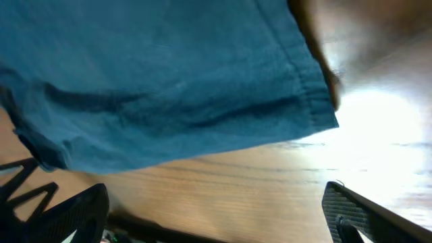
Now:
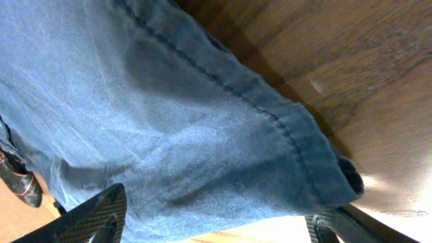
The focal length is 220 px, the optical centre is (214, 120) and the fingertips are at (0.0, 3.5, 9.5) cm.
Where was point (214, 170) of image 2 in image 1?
[236, 102]
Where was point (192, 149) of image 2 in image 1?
[218, 85]
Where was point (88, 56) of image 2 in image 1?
out of view
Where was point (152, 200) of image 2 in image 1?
[171, 123]
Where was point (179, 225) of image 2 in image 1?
[196, 142]
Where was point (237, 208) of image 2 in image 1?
[255, 128]
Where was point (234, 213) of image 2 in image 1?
[251, 132]
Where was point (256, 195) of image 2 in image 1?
[271, 120]
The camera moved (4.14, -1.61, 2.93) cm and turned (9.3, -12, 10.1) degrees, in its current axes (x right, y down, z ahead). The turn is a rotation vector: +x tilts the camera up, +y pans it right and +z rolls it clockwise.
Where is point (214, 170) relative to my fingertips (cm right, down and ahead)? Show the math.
In image 1: (236, 102)
Lens distortion: small
Corrected for the turn = (236, 102) rotated by (-9.3, 12, -10.1) degrees = (284, 130)
Parallax in x = 284 − 214 = 70 px
Pixels from centre = 284 − 214 = 70 px
Depth = (focal length × move right − pixels from centre × move ahead) ÷ parallax = (220 × 4.14 − 70 × 2.93) ÷ 70 = (910.8 − 205.1) ÷ 70 = 705.7 ÷ 70 = 10.1 cm
Right of the camera = (x − centre x) × depth ÷ focal length = (214 − 214) × 10.1 ÷ 220 = 0.0 cm
Down from the camera = (y − centre y) × depth ÷ focal length = (170 − 120) × 10.1 ÷ 220 = 2.3 cm
Offset = (right, down, depth) − fingertips = (0.0, 2.3, 10.1) − (0.0, 3.5, 9.5) = (0.0, -1.2, 0.6) cm
Is that point where the fingertips would close? maybe
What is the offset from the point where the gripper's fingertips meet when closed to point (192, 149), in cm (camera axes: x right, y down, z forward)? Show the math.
In image 1: (218, 85)
Lens distortion: small
Corrected for the turn = (218, 85) rotated by (-9.3, 12, -10.1) degrees = (261, 116)
Parallax in x = 261 − 192 = 69 px
Pixels from centre = 261 − 214 = 47 px
Depth = (focal length × move right − pixels from centre × move ahead) ÷ parallax = (220 × 4.14 − 47 × 2.93) ÷ 69 = (910.8 − 137.71) ÷ 69 = 773.09 ÷ 69 = 11.2 cm
Right of the camera = (x − centre x) × depth ÷ focal length = (192 − 214) × 11.2 ÷ 220 = -1.1 cm
Down from the camera = (y − centre y) × depth ÷ focal length = (149 − 120) × 11.2 ÷ 220 = 1.5 cm
Offset = (right, down, depth) − fingertips = (-1.1, 1.5, 11.2) − (0.0, 3.5, 9.5) = (-1.1, -2.0, 1.7) cm
Is that point where the fingertips would close? no
